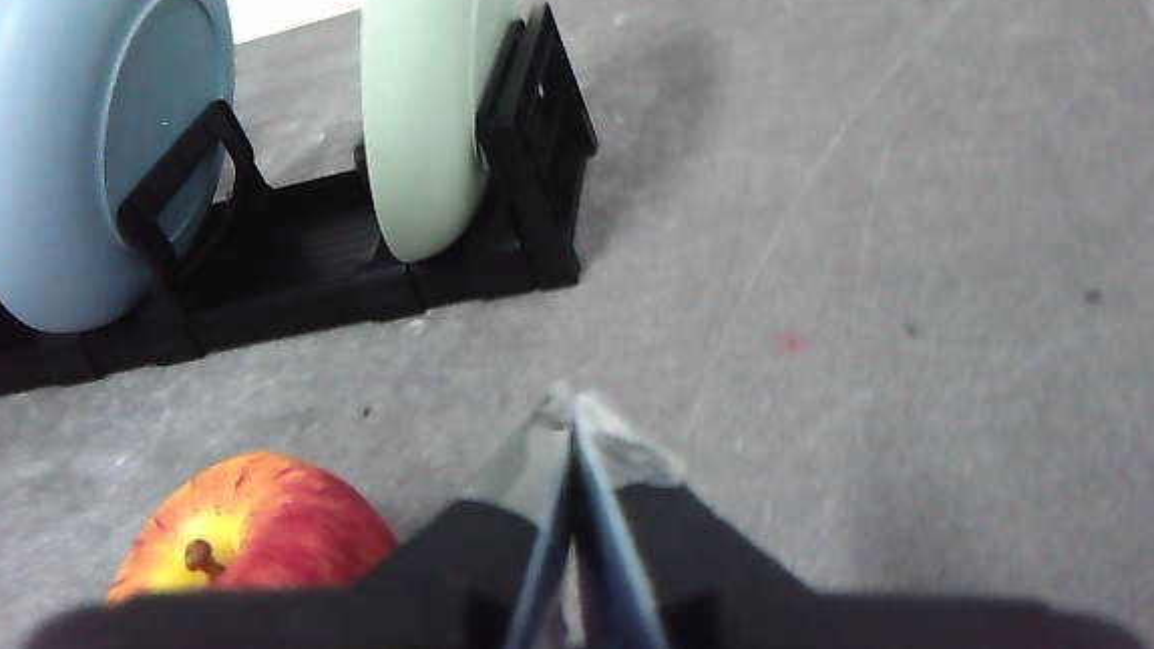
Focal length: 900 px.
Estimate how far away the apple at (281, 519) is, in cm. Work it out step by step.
Actual span ≈ 6.2 cm
Opposite edges: (140, 530), (377, 513)
Apparent span = sqrt((377 - 140)^2 + (530 - 513)^2) = 238 px
Depth = focal length * actual span / apparent span = 900 * 6.2 / 238 = 23.4 cm
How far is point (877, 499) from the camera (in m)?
0.245
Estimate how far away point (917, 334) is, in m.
0.287
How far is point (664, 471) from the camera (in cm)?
10.3
